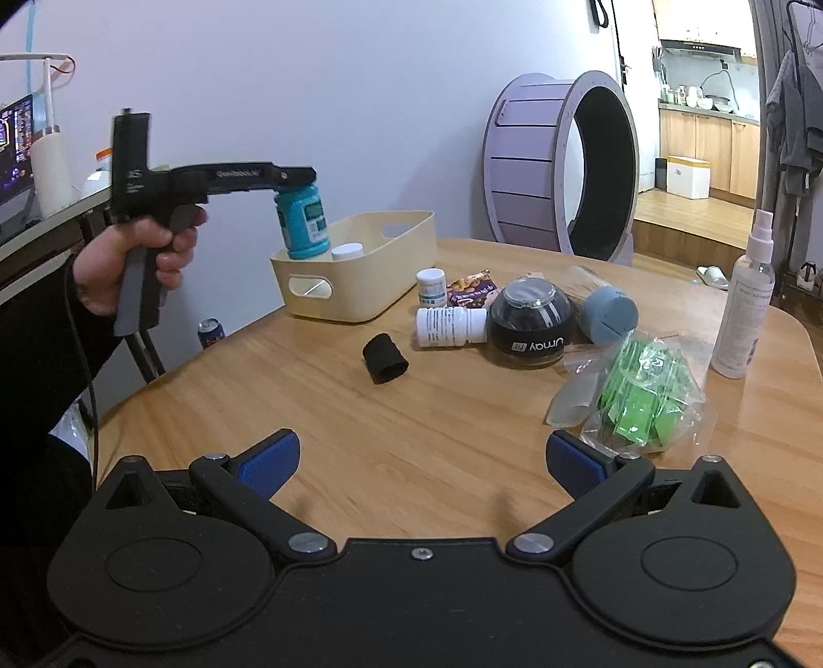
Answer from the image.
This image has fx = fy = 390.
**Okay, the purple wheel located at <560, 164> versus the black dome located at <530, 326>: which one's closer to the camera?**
The black dome

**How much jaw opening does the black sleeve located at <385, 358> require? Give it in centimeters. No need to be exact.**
3 cm

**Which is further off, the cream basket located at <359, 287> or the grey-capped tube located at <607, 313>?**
The cream basket

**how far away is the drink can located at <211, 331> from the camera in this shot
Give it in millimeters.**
775 mm

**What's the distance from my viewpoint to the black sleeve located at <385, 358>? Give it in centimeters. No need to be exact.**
30 cm

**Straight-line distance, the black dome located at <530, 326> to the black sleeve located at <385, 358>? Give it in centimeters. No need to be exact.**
11 cm

